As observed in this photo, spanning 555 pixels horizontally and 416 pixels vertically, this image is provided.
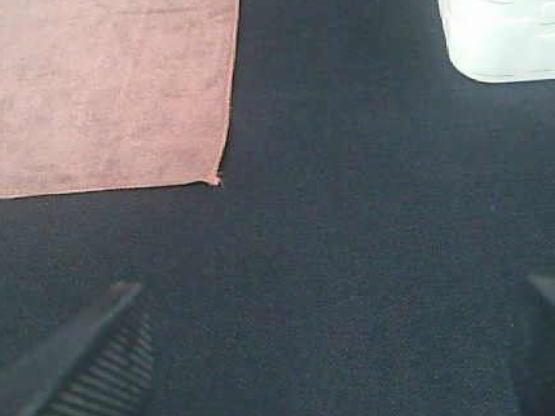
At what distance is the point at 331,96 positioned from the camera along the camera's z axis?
0.469m

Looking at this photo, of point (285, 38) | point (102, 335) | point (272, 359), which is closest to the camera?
point (102, 335)

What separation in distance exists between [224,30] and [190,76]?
0.182ft

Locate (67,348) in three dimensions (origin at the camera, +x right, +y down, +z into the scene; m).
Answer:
(-0.029, 0.020, 0.096)

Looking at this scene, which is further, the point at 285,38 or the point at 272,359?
the point at 285,38

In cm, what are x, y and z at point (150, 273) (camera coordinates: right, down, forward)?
(-7.6, 3.9, 40.4)

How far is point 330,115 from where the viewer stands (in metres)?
0.459

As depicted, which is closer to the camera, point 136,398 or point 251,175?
point 136,398

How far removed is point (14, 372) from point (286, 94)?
1.314ft

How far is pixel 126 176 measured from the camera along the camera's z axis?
0.450 meters

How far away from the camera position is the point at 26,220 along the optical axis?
438 millimetres

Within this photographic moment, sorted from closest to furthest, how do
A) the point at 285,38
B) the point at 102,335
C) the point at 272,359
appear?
1. the point at 102,335
2. the point at 272,359
3. the point at 285,38

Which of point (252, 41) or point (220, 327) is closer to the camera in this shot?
point (220, 327)

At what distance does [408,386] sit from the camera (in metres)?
0.347

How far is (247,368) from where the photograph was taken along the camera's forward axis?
1.192 ft

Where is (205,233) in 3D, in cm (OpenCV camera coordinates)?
(-4.5, 1.6, 41.6)

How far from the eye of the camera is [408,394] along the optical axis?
34.5 centimetres

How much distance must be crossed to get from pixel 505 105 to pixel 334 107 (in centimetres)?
12.1

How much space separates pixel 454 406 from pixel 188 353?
0.146 m

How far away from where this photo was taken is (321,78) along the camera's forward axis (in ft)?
1.579

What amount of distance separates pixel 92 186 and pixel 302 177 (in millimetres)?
141

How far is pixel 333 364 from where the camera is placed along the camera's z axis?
1.175ft

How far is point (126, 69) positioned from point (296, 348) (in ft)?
0.876
